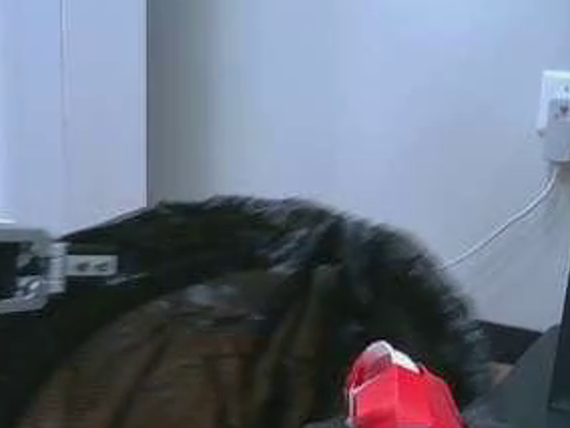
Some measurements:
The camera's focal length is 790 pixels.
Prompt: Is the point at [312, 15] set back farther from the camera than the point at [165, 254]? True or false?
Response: true

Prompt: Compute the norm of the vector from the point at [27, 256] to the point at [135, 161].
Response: 811 millimetres

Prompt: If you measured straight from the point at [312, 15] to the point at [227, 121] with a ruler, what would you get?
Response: 232 millimetres

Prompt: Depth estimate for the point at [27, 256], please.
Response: 347 millimetres

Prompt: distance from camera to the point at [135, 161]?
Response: 1147 millimetres

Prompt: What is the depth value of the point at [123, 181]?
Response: 1131 millimetres

